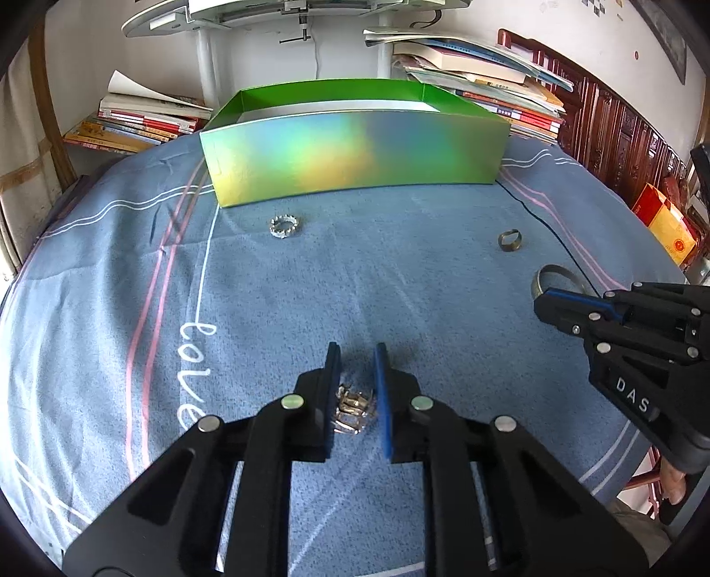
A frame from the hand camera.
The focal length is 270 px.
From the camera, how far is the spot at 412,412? 0.074 meters
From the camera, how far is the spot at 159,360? 0.122 meters
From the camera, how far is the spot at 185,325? 0.140 meters
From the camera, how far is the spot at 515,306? 0.152 meters
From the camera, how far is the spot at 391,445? 0.065 meters
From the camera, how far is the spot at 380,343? 0.125 meters
